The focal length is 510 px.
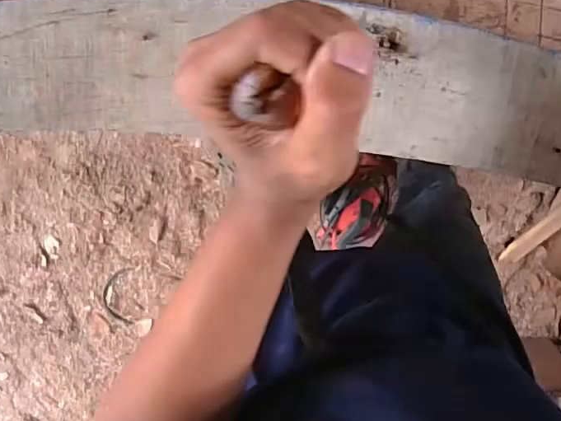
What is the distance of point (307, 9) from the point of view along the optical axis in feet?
0.685

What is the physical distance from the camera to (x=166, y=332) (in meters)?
0.283

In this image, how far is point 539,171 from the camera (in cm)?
38.2

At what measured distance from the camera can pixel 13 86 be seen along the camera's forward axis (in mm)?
364

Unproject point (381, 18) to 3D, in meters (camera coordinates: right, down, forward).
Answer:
(0.069, -0.139, 0.340)

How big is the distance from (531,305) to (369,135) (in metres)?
1.370

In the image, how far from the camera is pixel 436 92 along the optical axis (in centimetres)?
35.9

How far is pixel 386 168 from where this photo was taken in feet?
4.072

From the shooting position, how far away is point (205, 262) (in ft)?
0.901

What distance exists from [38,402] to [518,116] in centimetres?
176.9

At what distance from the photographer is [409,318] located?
0.381 metres

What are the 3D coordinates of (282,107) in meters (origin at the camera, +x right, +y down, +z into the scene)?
(0.000, -0.039, 0.189)

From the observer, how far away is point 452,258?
1.614ft

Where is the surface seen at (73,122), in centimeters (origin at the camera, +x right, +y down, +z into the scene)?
(-16.3, -7.4, 37.7)
